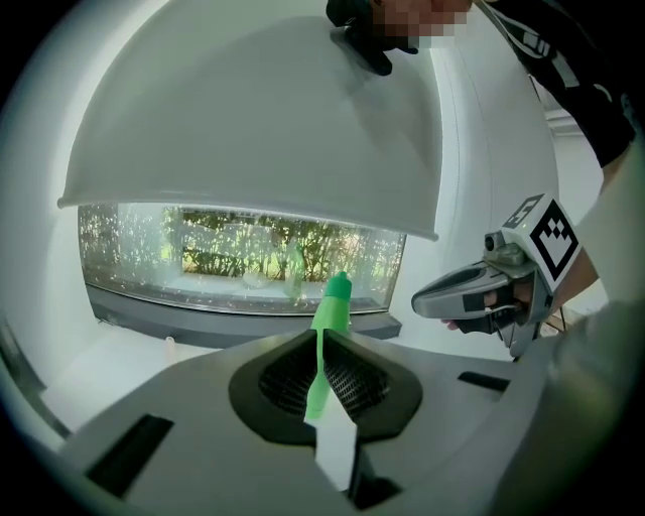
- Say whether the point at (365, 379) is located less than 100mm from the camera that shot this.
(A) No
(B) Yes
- (B) Yes
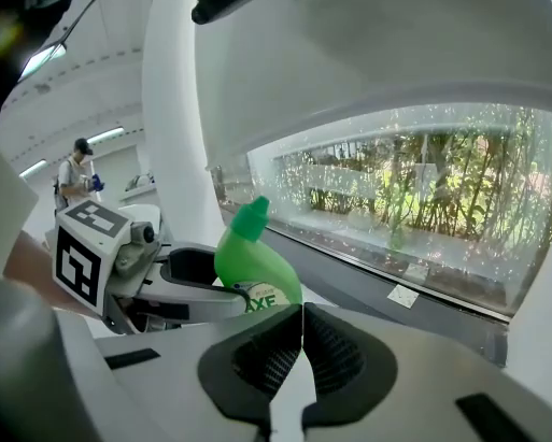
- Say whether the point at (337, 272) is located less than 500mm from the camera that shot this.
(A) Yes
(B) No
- (A) Yes
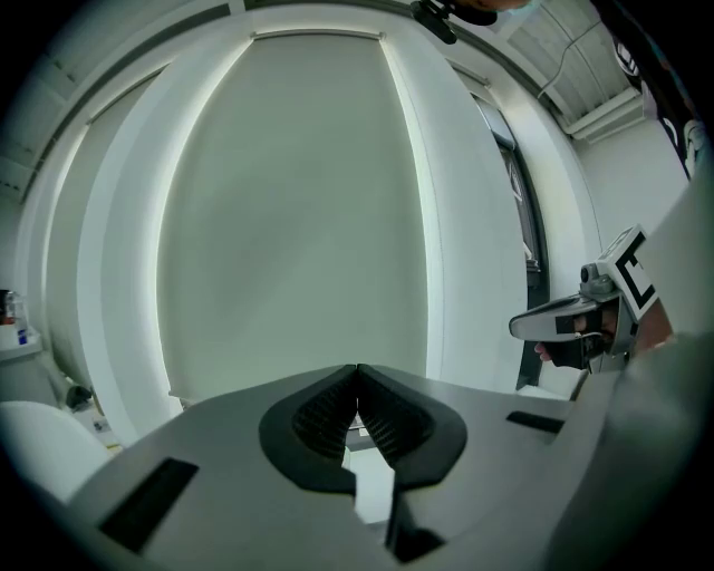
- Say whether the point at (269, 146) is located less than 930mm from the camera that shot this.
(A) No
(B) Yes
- (B) Yes
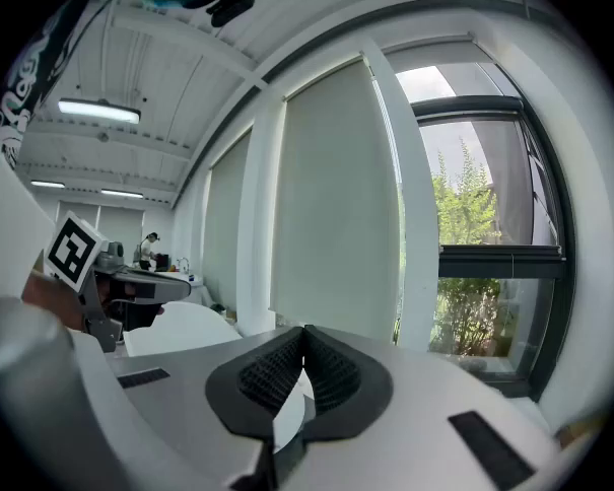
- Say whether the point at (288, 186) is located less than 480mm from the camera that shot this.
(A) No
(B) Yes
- (A) No
